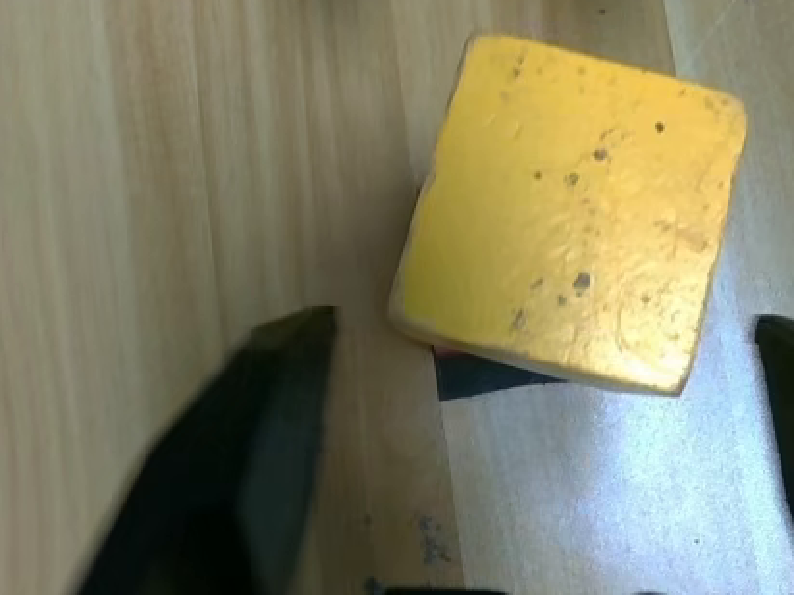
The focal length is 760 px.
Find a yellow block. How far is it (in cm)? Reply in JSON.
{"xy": [571, 212], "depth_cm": 9.4}
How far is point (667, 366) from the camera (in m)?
0.091
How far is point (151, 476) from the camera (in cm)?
8.0
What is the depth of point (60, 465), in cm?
20.3
